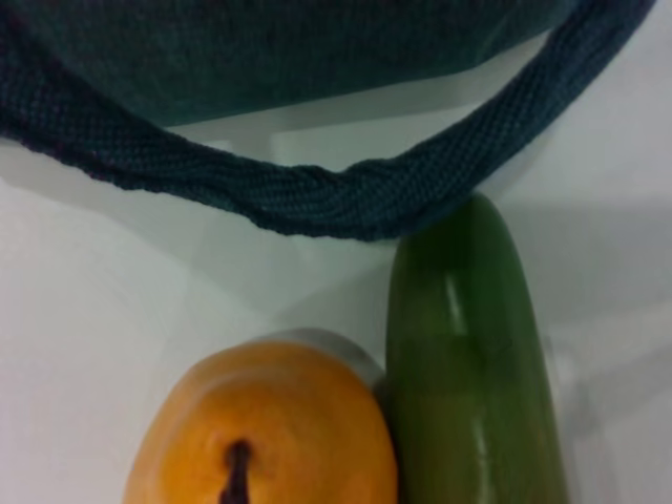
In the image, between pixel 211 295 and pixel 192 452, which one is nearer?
pixel 192 452

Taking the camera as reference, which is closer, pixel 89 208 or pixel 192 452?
pixel 192 452

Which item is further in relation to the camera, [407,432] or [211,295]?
[211,295]

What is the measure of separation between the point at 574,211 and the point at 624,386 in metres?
0.062

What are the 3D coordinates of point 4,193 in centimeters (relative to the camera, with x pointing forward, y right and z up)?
(23.1, -12.2, 2.2)

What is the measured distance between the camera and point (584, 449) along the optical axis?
21.2 cm

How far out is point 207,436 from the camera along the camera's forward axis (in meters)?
0.128

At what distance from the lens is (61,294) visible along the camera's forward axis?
0.740ft

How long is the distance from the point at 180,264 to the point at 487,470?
0.126 metres

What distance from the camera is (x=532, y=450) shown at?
0.167 meters

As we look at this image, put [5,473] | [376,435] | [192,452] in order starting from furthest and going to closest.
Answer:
[5,473] > [376,435] > [192,452]

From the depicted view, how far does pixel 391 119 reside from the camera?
0.234 m

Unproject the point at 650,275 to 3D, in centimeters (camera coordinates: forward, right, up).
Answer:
(22.5, 10.8, -0.7)

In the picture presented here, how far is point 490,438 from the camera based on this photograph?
16.6cm

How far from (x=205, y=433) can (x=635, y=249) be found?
0.552 feet

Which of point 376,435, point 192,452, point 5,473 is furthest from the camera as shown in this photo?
point 5,473

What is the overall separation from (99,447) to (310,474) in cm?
11.3

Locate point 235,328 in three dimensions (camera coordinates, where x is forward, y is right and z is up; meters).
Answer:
(0.224, -0.038, -0.026)

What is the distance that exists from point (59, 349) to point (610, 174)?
0.205 metres

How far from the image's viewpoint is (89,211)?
9.09 inches

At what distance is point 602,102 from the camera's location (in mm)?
237

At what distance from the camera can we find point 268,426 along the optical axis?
132mm

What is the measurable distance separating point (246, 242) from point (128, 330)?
0.167 feet
